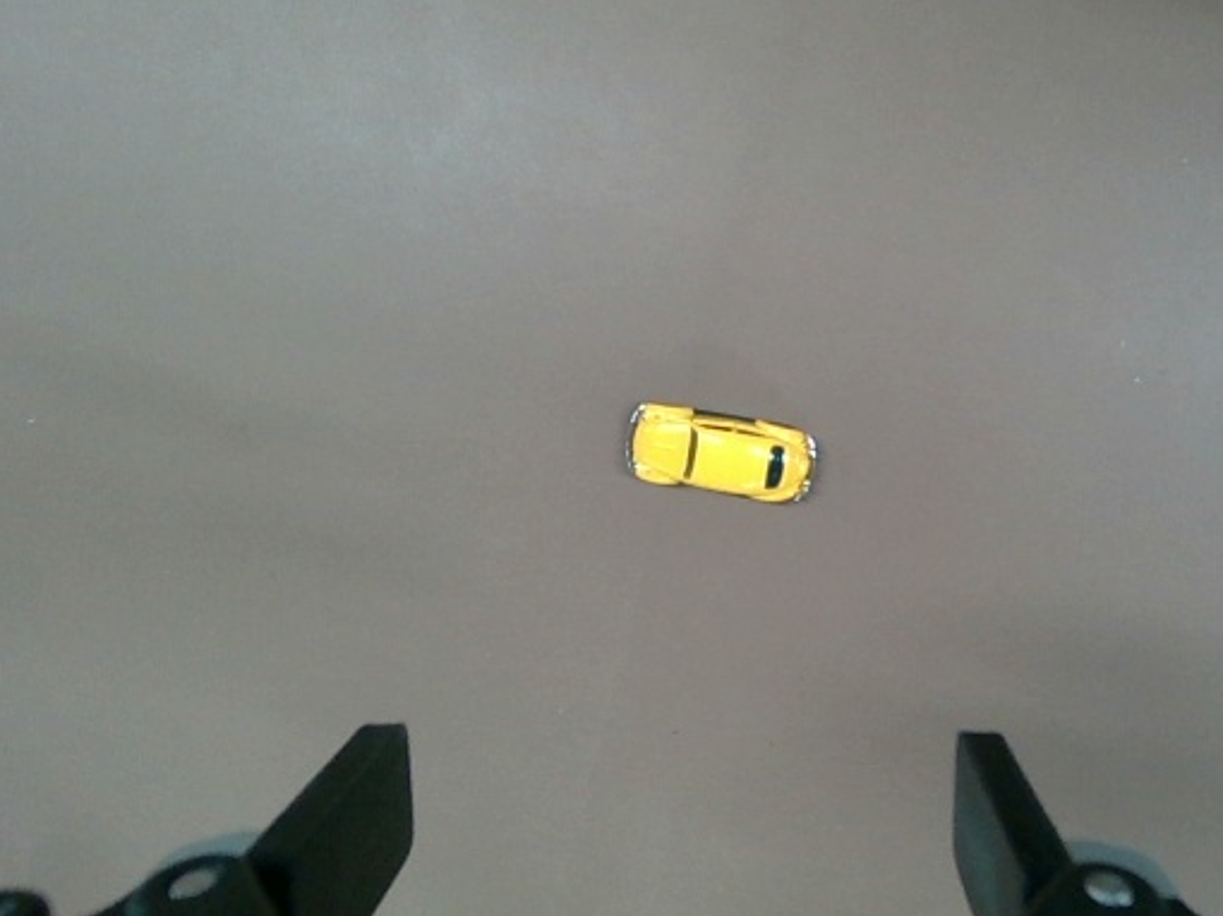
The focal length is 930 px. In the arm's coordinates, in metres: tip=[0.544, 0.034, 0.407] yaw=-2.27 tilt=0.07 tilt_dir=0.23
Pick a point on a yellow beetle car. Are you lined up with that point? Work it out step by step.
Yellow beetle car: pixel (758, 459)
Spot straight below the gripper: (765, 470)
Error right in the picture ≈ -0.003 m
Error up in the picture ≈ 0.007 m
Picture right, in the arm's axes = (cos(yaw), sin(yaw)) = (cos(-2.27), sin(-2.27)) = (-0.644, -0.765)
Picture up, in the arm's axes = (-sin(yaw), cos(yaw)) = (0.765, -0.644)
Move = error right * picture right + error up * picture up = -0.003 * (-0.644, -0.765) + 0.007 * (0.765, -0.644) = (0.007, -0.002) m
Target = tip + move = (0.544, 0.034) + (0.007, -0.002) = (0.551, 0.032) m
Length of the move = sqrt(0.007^2 + (-0.002)^2) = 0.007 m
Lined up (within 0.02 m)? 0.007 < 0.02, so yes
